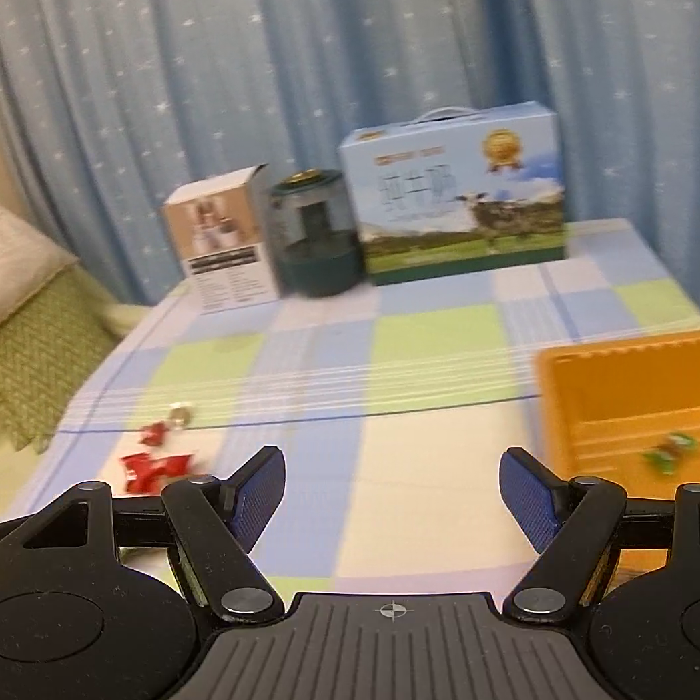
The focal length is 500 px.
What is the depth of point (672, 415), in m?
0.383
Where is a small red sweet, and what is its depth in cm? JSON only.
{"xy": [154, 434], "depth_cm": 48.9}
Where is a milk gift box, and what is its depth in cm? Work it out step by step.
Pixel: (454, 189)
Edges: (353, 204), (563, 175)
Size in the image = √((563 - 353)² + (204 - 175)²) = 212 px
True size ≈ 27.6 cm
Depth = focal length · true size / size in the image = 500 · 27.6 / 212 = 65.1 cm
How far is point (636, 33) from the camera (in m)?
0.601
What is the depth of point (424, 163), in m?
0.605
